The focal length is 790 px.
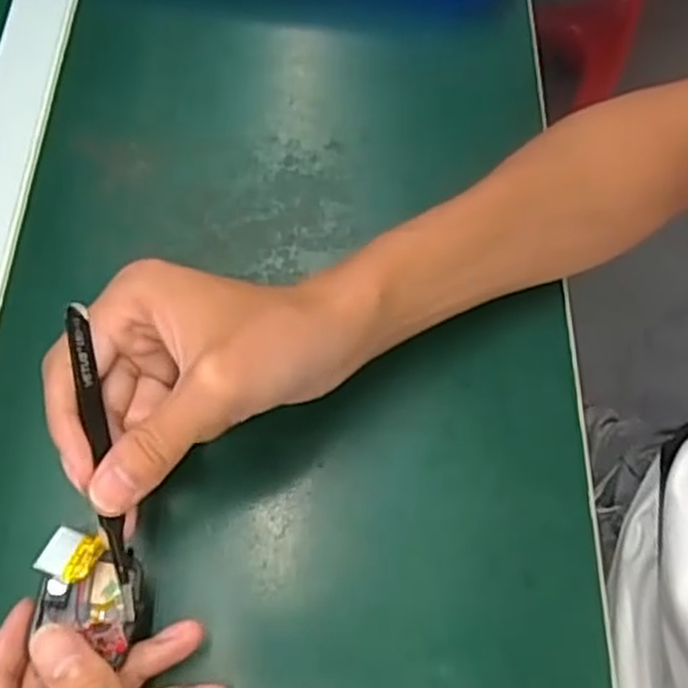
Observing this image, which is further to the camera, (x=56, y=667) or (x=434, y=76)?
(x=434, y=76)

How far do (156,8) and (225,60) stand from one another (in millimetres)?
71

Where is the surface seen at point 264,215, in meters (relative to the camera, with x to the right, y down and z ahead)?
(-0.045, -0.072, 0.435)

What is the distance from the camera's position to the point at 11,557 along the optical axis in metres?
0.360

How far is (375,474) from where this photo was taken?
381 mm

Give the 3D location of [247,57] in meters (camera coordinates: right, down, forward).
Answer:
(-0.063, -0.185, 0.491)

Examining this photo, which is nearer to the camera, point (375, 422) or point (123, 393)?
point (123, 393)

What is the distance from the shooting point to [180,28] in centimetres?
50.2

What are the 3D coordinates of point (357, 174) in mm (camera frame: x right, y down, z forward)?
(7, -99, 454)

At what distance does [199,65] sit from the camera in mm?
489

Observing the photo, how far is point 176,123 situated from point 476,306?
0.216 metres

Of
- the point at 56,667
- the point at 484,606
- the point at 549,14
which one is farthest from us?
the point at 549,14

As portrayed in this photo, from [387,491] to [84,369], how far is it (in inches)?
6.09

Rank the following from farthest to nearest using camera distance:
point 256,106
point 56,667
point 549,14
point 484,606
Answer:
point 549,14 > point 256,106 > point 484,606 > point 56,667

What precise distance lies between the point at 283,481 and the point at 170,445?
0.310ft

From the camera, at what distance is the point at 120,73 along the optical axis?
480 millimetres

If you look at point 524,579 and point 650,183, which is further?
point 650,183

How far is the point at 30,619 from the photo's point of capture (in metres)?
0.298

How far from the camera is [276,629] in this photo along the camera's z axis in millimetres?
355

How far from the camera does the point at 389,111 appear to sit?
0.470 metres

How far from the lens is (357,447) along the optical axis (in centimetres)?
38.3

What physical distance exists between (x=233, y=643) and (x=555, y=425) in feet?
0.598

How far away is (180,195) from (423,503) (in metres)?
0.218
